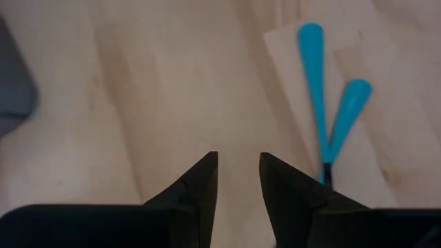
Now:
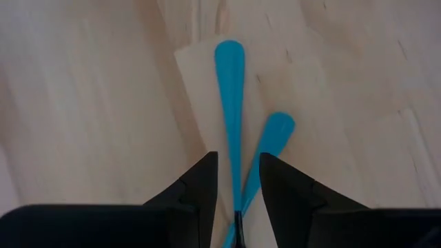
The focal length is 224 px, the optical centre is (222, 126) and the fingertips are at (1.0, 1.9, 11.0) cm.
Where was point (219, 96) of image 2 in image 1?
[302, 68]
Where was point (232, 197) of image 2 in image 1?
[319, 147]
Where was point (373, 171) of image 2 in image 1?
out of view
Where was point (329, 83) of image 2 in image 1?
[398, 54]
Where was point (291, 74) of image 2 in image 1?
[364, 49]
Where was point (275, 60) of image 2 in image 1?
[350, 37]
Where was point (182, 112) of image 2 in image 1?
[271, 82]
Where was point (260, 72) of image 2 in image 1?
[337, 48]
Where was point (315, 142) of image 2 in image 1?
[390, 103]
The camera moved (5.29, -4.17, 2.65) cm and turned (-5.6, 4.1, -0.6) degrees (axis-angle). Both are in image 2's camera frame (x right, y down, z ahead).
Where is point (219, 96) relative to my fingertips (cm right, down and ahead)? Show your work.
Match in image 1: (302, 68)
Lens distortion: small
With the camera's turn undone = (302, 68) rotated by (5.6, -4.1, 0.6) degrees = (287, 46)
Disparity in x = 287 - 219 = 68 px
Pixels from centre = 287 - 222 = 65 px
Depth = (focal length · move right - pixels from centre · move ahead) / disparity = (224 · 5.29 - 65 · 2.65) / 68 = (1184.96 - 172.25) / 68 = 1012.71 / 68 = 14.9 cm
Right of the camera = (x - centre x) · depth / focal length = (219 - 222) · 14.9 / 224 = -0.2 cm
Down from the camera = (y - centre y) · depth / focal length = (96 - 126) · 14.9 / 224 = -2.0 cm
From the fingertips = (right, down, depth) - fingertips = (-0.2, -2.0, 14.9) - (1.0, 1.9, 11.0) = (-1.2, -3.9, 3.9) cm
Between the fingers? no
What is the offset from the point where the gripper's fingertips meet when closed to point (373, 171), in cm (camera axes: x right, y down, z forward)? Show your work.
Match in image 1: out of view, so can't triangulate
Depth ≈ 14.1 cm
Right of the camera ≈ 9.7 cm
Down from the camera ≈ 2.9 cm
From the fingertips = (right, down, depth) - fingertips = (9.7, 2.9, 14.1) - (1.0, 1.9, 11.0) = (8.7, 1.0, 3.1) cm
Between the fingers? no
